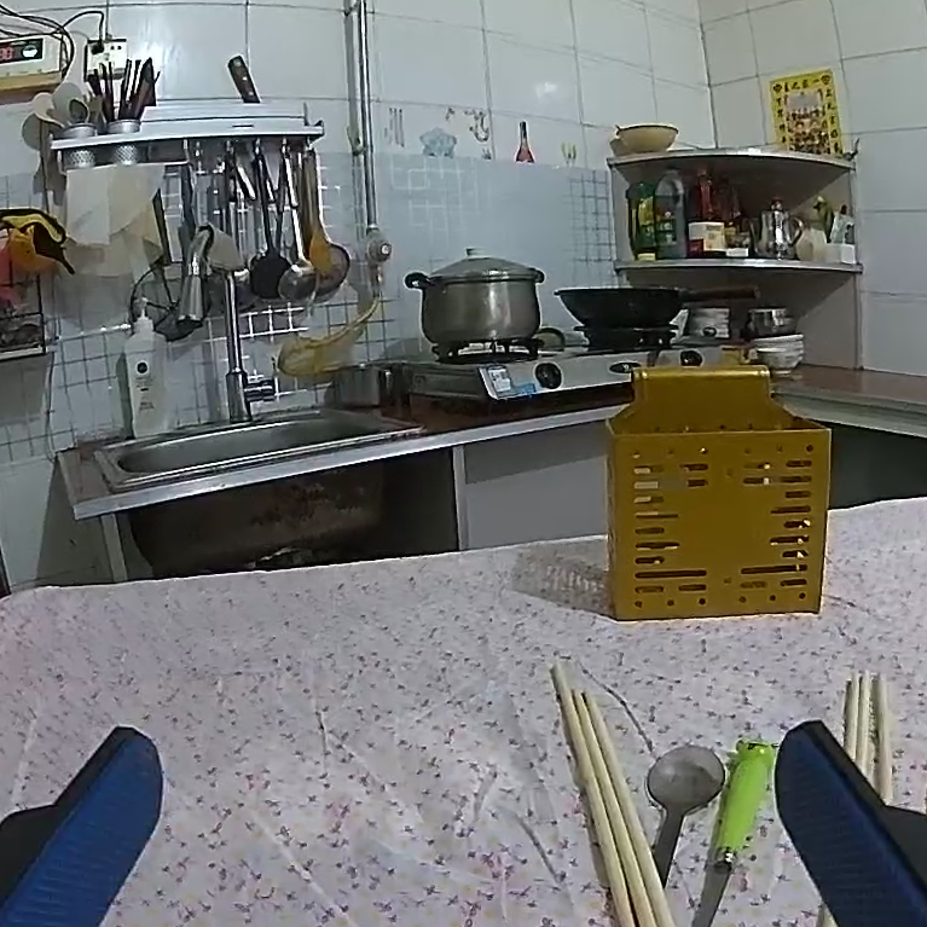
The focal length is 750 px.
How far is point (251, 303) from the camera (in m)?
1.484
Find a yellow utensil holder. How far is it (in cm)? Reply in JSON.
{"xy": [716, 478], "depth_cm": 47.7}
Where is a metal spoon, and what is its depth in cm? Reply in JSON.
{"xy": [689, 777], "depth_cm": 32.9}
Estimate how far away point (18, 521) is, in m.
1.402
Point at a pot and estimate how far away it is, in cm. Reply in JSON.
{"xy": [480, 297], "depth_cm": 144.3}
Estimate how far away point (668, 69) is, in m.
2.095
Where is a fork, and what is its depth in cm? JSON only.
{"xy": [749, 782], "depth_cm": 30.6}
